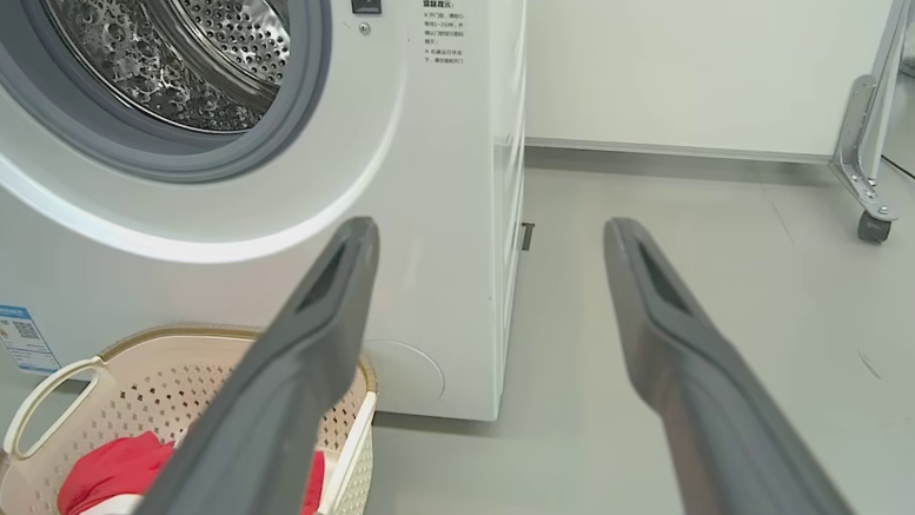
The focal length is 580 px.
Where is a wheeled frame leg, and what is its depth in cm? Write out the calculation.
Location: (879, 213)
Endpoints: (850, 96), (871, 241)
Size in pixels = sqrt((871 - 850)^2 + (241 - 96)^2) = 147 px
Real size: about 23.9 cm
Distance from the camera = focal length * real size / size in pixels = 580 * 23.9 / 147 = 94.3 cm
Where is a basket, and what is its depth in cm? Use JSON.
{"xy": [163, 372], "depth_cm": 56.0}
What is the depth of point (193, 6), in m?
0.777
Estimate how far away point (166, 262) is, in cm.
52.5
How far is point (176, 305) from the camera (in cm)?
55.2
